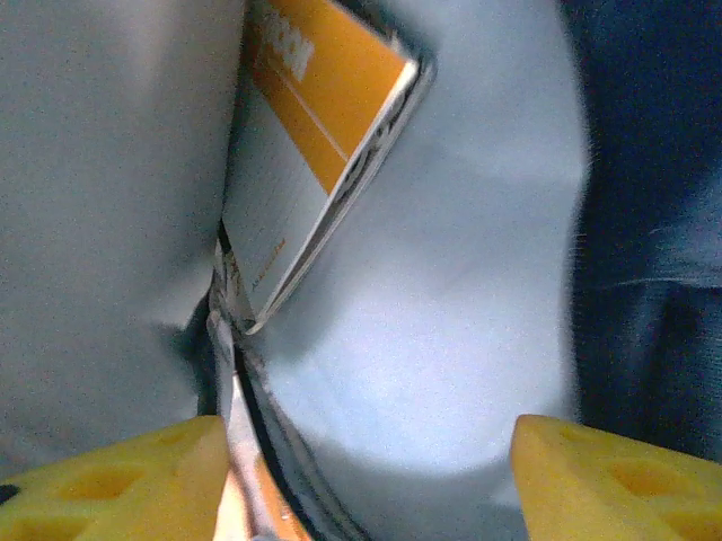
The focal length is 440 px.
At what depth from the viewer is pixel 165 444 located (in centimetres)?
7.7

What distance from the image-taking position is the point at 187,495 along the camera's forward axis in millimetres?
75

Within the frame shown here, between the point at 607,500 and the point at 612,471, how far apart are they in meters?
0.012

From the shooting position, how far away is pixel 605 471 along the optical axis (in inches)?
2.64

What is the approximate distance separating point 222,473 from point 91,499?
3.4cm

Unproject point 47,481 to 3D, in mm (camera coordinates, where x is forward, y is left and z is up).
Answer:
(65, 47, -31)

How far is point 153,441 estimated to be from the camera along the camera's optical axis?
0.258 ft

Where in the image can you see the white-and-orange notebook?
(306,135)

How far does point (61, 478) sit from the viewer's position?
6.6 cm

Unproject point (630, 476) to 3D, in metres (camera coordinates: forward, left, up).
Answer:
(0.071, -0.044, -0.033)

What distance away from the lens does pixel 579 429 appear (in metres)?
0.080

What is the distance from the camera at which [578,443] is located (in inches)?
2.96

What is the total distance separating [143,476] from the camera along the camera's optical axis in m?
0.066
